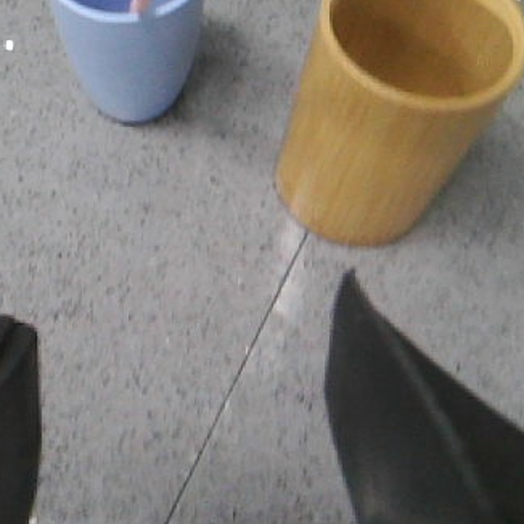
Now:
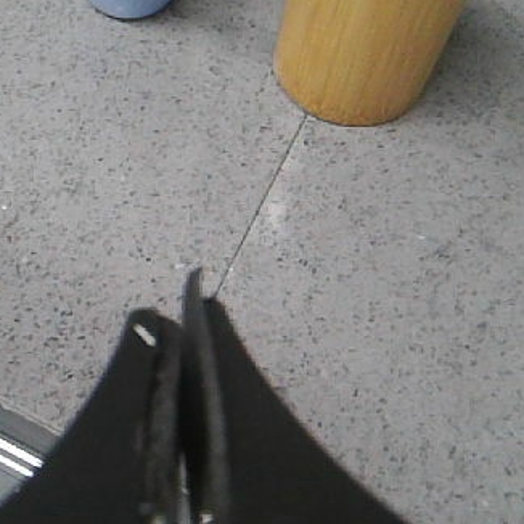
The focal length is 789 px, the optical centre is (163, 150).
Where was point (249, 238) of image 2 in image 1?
[247, 369]
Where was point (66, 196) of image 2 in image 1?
[64, 319]
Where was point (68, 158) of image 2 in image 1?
[66, 276]
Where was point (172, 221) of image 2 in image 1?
[170, 349]
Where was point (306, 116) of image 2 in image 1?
[307, 234]
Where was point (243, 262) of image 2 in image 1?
[240, 396]
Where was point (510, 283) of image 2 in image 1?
hidden
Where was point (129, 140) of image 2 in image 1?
[128, 258]
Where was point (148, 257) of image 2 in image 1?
[145, 389]
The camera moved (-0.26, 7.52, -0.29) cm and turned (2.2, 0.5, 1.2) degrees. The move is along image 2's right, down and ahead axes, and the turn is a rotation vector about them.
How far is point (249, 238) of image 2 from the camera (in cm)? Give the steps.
Match in image 1: (247, 369)
Lens distortion: small
Corrected for the turn = (247, 369) rotated by (-2.2, -0.5, -1.2) degrees = (246, 400)
Parallax in y = 400 - 238 = 162 px
Pixels from centre = 400 - 150 = 250 px
Depth = (focal length · move down - pixels from centre · move ahead) / parallax = (789 · 7.52 - 250 · (-0.29)) / 162 = (5933.28 - (-72.5)) / 162 = 6005.78 / 162 = 37.1 cm
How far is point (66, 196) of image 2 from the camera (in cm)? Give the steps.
Match in image 1: (64, 319)
Lens distortion: small
Corrected for the turn = (64, 319) rotated by (-2.2, -0.5, -1.2) degrees = (60, 353)
Parallax in y = 353 - 196 = 157 px
Pixels from centre = 353 - 150 = 203 px
Depth = (focal length · move down - pixels from centre · move ahead) / parallax = (789 · 7.52 - 203 · (-0.29)) / 157 = (5933.28 - (-58.87)) / 157 = 5992.15 / 157 = 38.2 cm
